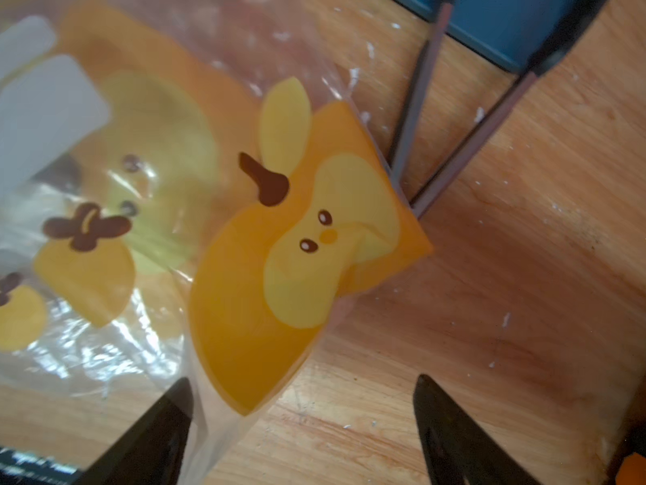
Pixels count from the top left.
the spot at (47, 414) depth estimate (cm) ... 14.3
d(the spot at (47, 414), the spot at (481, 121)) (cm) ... 33.3
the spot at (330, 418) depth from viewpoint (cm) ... 18.7
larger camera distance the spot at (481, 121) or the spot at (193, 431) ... spot at (481, 121)
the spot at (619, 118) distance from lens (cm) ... 25.5
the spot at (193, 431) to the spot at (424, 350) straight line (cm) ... 16.1
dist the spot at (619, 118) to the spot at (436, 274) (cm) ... 22.2
